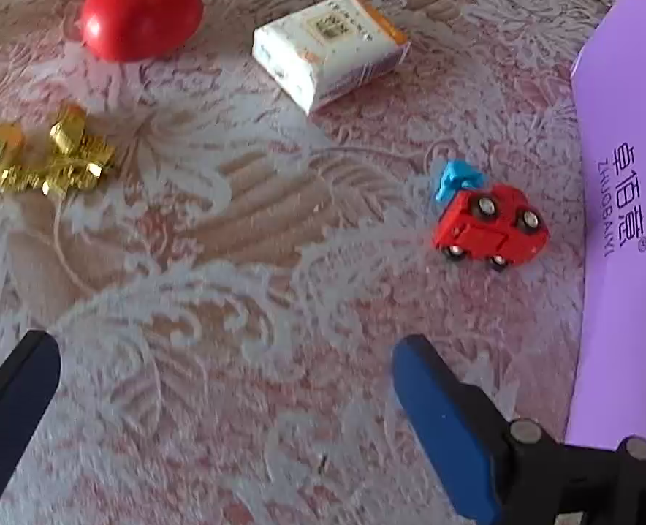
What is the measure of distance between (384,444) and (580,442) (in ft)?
0.344

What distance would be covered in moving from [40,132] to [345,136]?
0.165 m

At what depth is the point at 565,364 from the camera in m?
0.215

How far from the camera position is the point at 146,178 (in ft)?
0.665

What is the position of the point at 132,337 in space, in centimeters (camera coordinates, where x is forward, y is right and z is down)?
(17.9, -8.0, 3.4)

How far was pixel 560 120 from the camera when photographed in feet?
0.893

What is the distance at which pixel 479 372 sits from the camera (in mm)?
205

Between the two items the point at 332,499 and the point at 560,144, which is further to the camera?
the point at 560,144

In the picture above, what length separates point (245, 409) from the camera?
18.0cm

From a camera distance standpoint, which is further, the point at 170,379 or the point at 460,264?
the point at 460,264

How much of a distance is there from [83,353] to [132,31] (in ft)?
0.523

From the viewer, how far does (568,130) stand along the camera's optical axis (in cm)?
27.0

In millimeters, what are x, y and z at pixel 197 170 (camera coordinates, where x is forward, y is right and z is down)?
(209, -60, -45)

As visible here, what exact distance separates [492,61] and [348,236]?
0.581 ft

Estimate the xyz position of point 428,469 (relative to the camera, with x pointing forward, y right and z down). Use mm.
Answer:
(187, 52, 94)

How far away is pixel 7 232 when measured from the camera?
179mm

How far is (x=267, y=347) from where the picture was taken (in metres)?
0.190

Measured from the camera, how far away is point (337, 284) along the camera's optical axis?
20.5 centimetres

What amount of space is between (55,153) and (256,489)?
0.617 ft

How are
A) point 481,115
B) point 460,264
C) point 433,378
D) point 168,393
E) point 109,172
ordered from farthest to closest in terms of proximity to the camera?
point 481,115 > point 460,264 > point 109,172 > point 168,393 > point 433,378

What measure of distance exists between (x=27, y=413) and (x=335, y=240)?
155mm

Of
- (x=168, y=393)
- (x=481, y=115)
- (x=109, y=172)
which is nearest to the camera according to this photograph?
(x=168, y=393)
